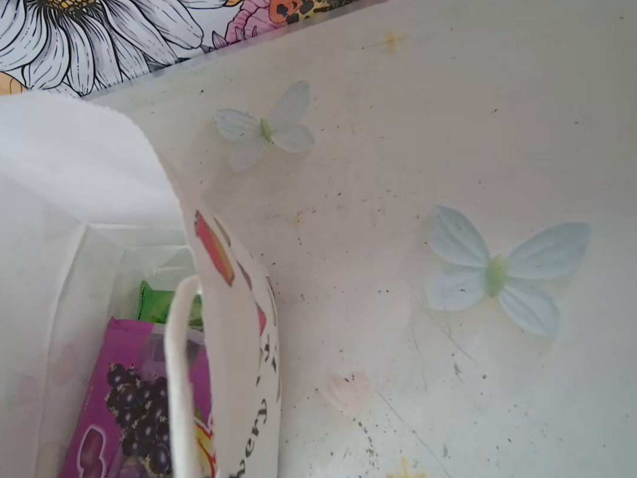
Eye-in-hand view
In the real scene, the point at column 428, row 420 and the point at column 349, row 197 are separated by 18.2 centimeters, point to point.
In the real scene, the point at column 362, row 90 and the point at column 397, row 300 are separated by 20.2 centimeters, point to point.
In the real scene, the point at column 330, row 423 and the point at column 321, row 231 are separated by 15.2 centimeters, point to point.
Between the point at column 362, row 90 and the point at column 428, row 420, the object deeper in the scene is the point at column 362, row 90.
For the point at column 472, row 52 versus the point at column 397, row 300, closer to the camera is the point at column 397, row 300.
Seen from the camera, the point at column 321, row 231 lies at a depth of 37.3 centimeters.
